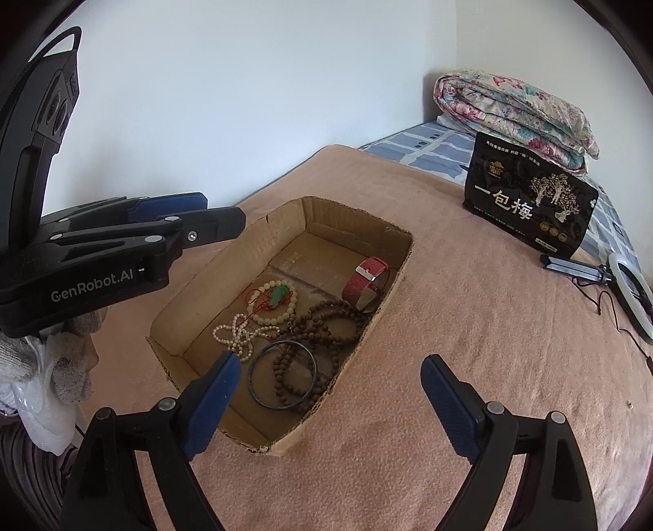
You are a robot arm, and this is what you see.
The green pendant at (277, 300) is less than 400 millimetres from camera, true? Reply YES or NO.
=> YES.
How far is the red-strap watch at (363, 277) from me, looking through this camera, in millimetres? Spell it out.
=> Two hundred twenty-five millimetres.
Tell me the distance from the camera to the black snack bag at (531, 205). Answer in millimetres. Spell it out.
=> Two hundred ninety-three millimetres.
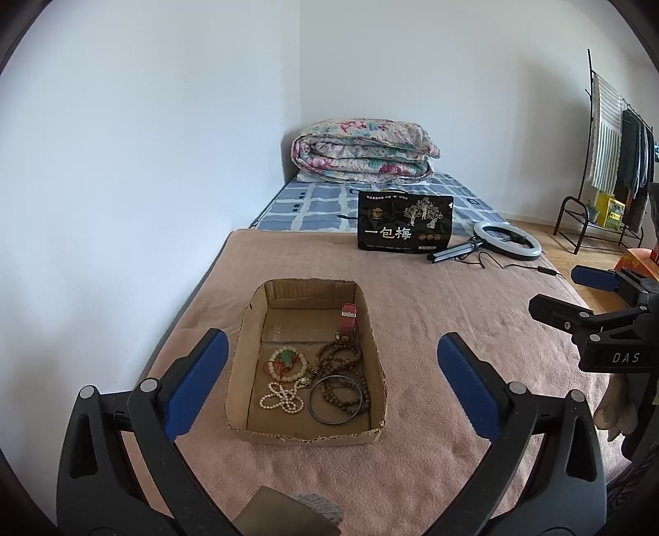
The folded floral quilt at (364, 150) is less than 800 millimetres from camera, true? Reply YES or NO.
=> NO.
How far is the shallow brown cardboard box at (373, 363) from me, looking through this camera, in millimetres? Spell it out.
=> Two hundred ninety-nine millimetres.
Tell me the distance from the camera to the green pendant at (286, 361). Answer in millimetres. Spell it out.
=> Three hundred forty-two millimetres.
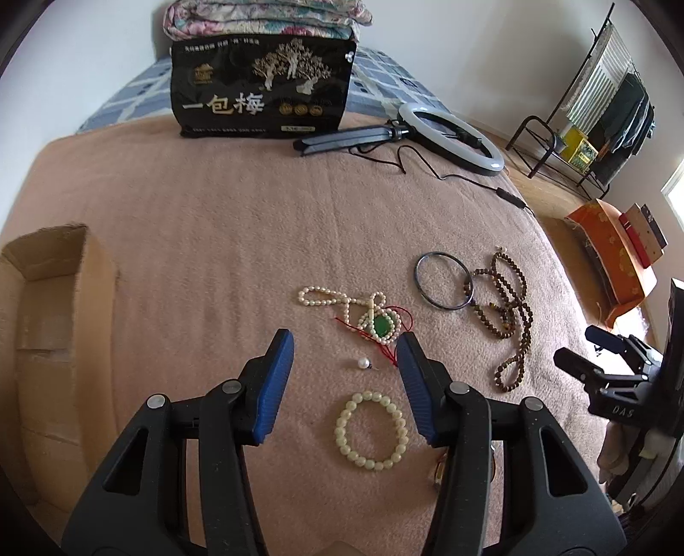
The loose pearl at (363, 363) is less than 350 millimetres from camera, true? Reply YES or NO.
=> YES.
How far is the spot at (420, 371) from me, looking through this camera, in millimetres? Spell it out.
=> Eighty-five millimetres.
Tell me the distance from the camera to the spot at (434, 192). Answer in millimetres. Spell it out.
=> Three hundred forty-five millimetres.
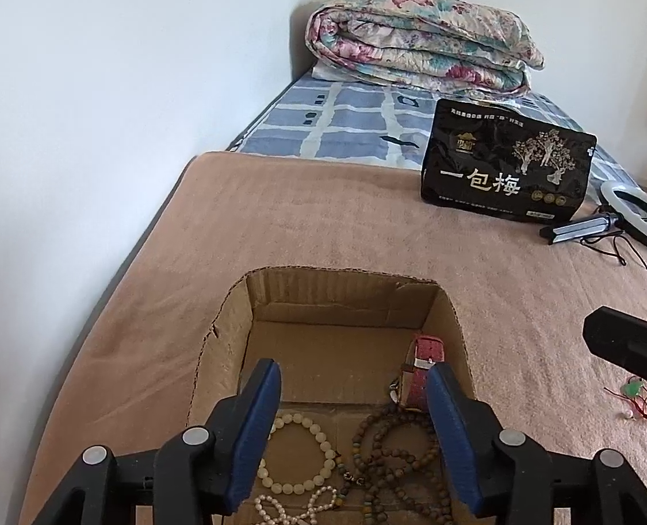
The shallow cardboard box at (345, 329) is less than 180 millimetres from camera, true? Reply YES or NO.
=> NO.
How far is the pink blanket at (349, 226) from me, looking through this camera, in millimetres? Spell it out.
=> Four hundred twenty-three millimetres.
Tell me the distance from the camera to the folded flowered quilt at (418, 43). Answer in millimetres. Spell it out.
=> Eight hundred eighty-three millimetres.
